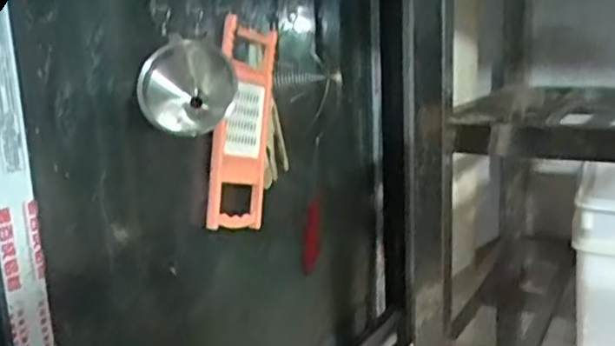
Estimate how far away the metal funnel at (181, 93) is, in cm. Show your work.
Endpoints: (136, 86), (238, 86)
Real size ≈ 11.5 cm
Apparent size = 238 - 136 = 102 px
Focal length ≈ 630 px
Depth = focal length * real size / apparent size = 630 * 11.5 / 102 = 71.0 cm
